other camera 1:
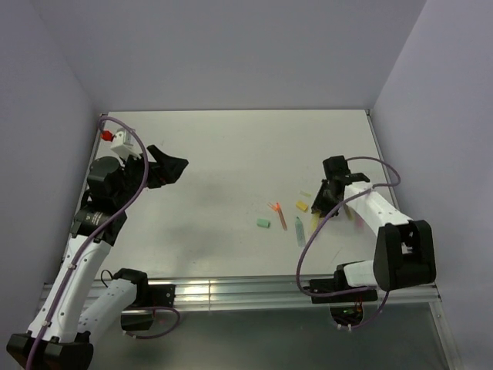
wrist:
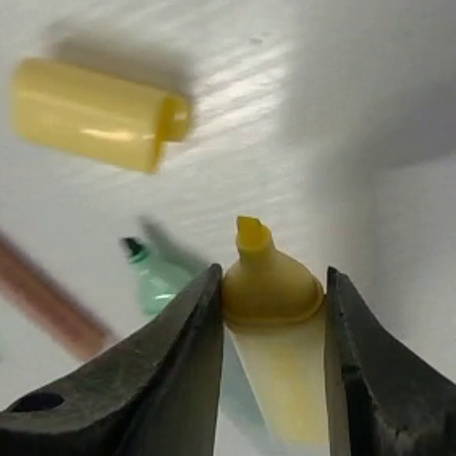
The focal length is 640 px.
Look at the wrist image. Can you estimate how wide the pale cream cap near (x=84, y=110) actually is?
2.1 centimeters

